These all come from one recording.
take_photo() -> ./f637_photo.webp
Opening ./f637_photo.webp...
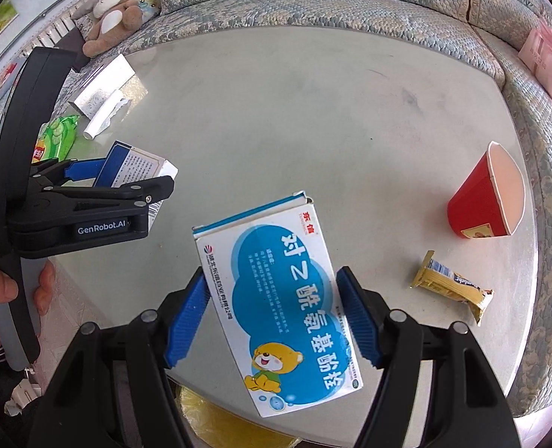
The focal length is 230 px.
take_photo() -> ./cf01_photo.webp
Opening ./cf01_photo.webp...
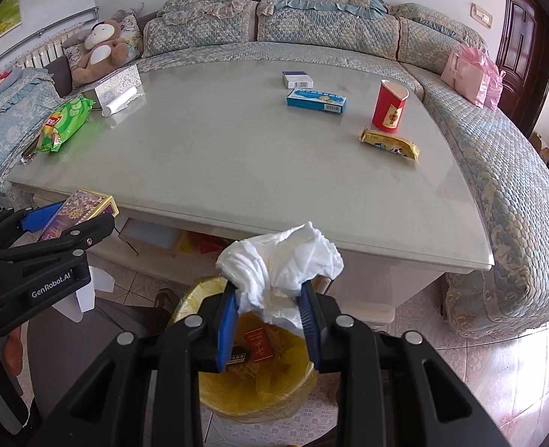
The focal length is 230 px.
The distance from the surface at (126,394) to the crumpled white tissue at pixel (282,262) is 82 millimetres.
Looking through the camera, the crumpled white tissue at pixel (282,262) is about 103 millimetres away.
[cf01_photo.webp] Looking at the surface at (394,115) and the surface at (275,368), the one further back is the surface at (275,368).
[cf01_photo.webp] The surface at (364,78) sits 565 millimetres from the camera.
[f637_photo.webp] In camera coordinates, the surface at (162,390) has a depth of 43 millimetres.
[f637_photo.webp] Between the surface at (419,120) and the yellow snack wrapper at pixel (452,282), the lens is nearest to the yellow snack wrapper at pixel (452,282).
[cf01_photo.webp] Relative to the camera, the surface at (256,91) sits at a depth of 468 millimetres.
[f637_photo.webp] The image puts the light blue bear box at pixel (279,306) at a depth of 99 millimetres.
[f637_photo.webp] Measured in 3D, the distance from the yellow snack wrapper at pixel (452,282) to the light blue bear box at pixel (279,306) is 165 millimetres.
